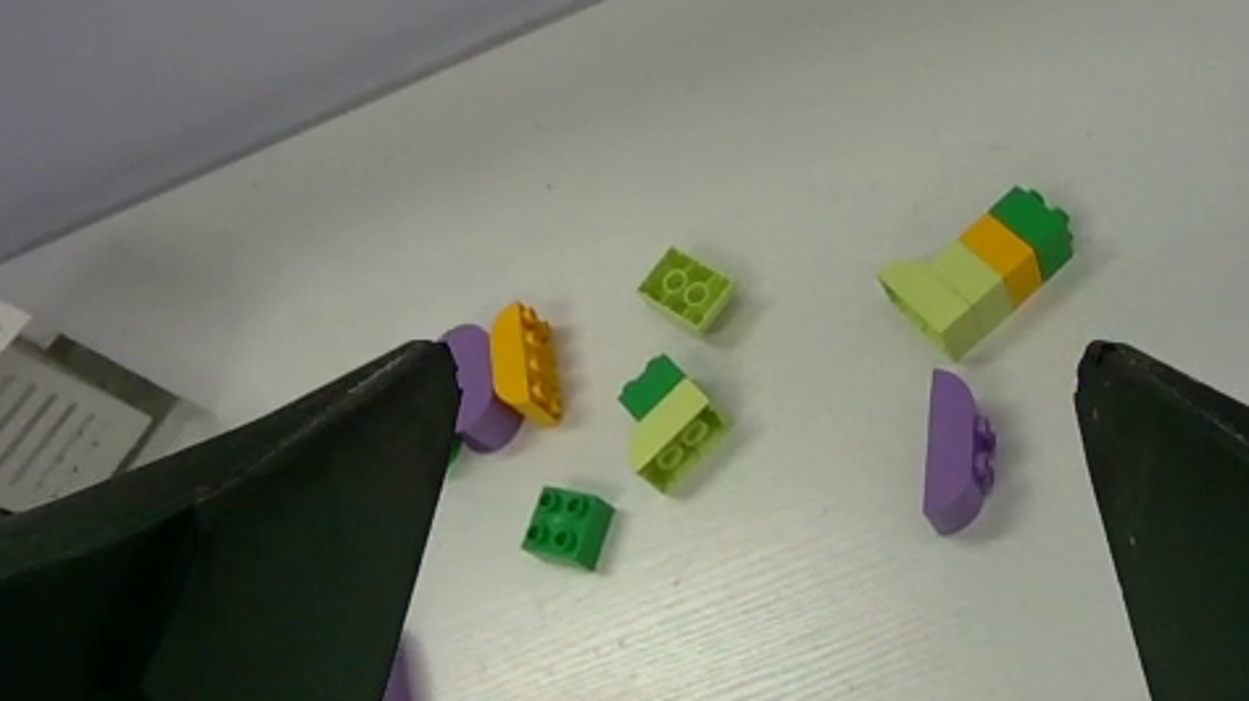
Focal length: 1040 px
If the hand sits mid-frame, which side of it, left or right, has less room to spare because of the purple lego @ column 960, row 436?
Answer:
right
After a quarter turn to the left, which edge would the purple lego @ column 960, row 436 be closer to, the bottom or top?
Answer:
top
